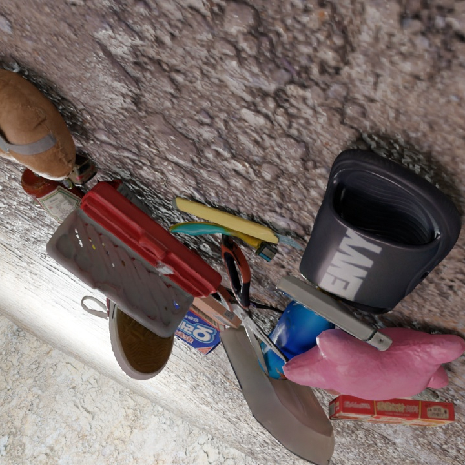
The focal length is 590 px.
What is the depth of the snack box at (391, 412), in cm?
80.9
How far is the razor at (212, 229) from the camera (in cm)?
68.8
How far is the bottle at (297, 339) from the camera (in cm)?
74.2
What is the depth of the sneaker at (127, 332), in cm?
83.9
